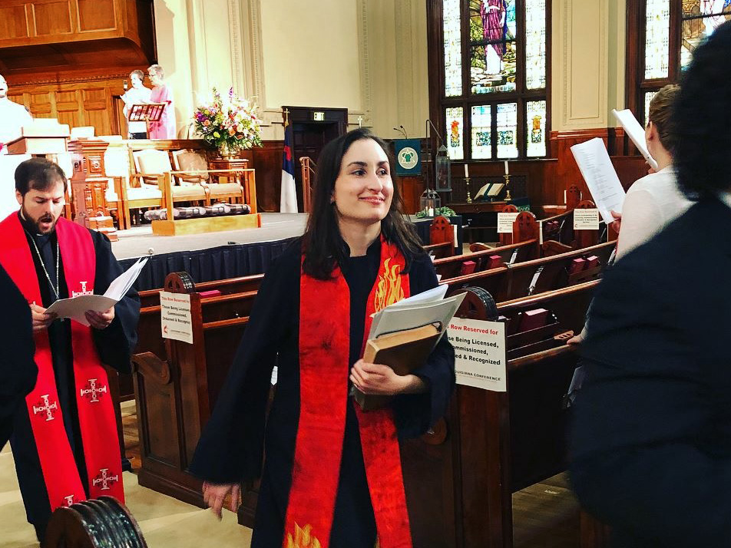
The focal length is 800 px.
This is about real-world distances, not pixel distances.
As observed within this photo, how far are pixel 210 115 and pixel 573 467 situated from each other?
34.8 feet

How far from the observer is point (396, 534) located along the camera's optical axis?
189 cm

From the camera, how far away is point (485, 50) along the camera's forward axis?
13697 millimetres

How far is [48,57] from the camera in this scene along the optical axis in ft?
41.9

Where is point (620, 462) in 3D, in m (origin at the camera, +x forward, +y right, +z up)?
(0.81, 0.26, -0.19)

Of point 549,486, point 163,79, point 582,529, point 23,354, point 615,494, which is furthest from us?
point 163,79

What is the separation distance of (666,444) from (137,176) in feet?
32.0

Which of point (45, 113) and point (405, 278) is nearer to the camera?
point (405, 278)

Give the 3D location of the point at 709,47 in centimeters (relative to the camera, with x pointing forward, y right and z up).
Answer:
(85, 36, 24)

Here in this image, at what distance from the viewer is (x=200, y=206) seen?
29.1ft

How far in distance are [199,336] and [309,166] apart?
8.89 meters

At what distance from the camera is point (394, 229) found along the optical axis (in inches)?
79.1

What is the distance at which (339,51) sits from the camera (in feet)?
44.9

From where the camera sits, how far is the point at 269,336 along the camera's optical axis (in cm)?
187

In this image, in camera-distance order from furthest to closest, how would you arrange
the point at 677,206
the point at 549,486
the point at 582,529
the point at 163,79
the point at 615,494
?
the point at 163,79 > the point at 549,486 > the point at 582,529 > the point at 677,206 > the point at 615,494

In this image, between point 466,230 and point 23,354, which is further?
point 466,230

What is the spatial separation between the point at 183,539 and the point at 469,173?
11037mm

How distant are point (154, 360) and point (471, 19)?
11397 mm

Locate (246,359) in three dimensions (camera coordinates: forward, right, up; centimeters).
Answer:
(184, -27, -20)

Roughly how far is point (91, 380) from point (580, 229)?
4925 mm

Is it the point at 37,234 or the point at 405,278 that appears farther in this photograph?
the point at 37,234

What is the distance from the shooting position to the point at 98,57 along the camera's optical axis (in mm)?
12590

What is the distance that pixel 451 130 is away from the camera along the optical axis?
46.4 feet
